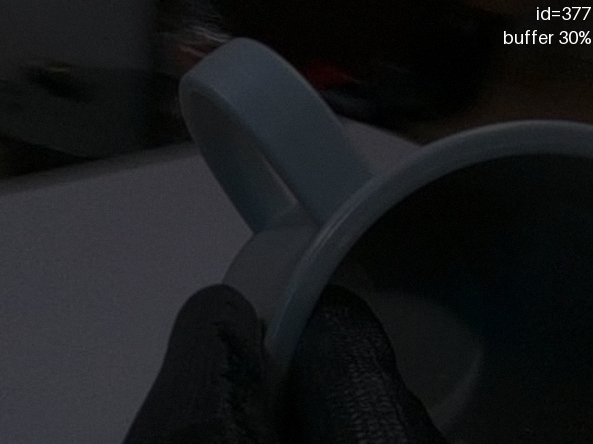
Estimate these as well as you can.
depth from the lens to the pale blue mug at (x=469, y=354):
0.150 meters.
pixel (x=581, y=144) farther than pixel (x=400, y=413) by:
0.022 meters.
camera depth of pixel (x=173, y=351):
0.074 meters.
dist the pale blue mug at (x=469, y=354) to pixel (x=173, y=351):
0.095 meters.
